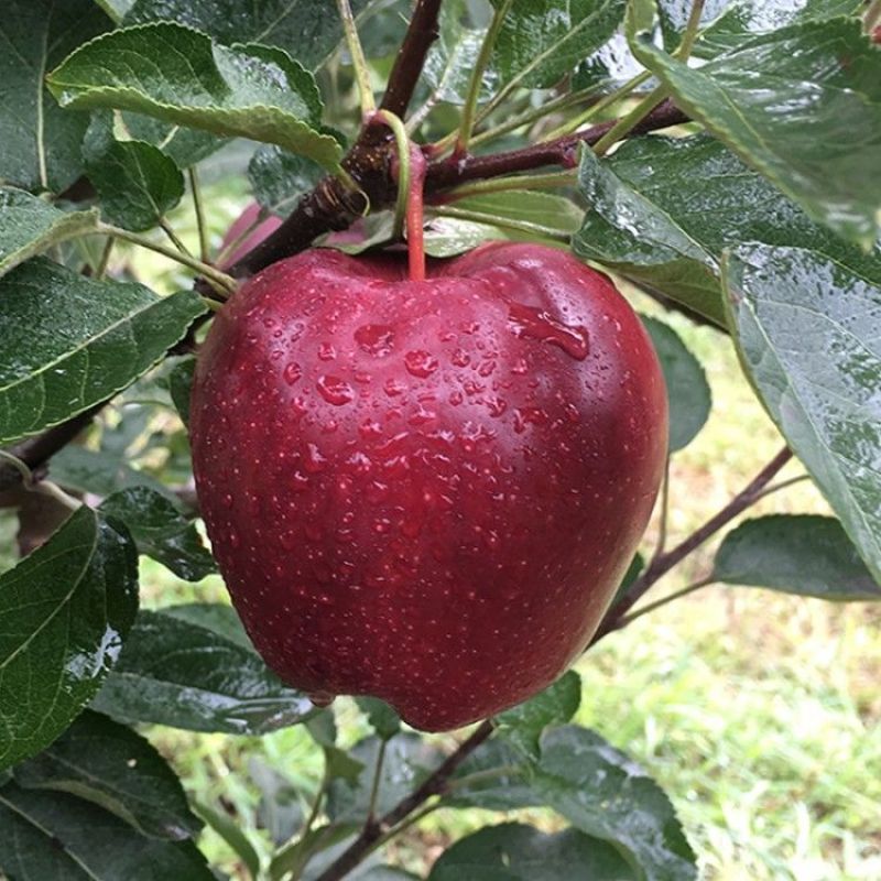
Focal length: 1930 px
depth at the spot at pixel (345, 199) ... 34.1 centimetres
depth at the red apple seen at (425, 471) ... 30.5 centimetres
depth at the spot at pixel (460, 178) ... 33.9 centimetres
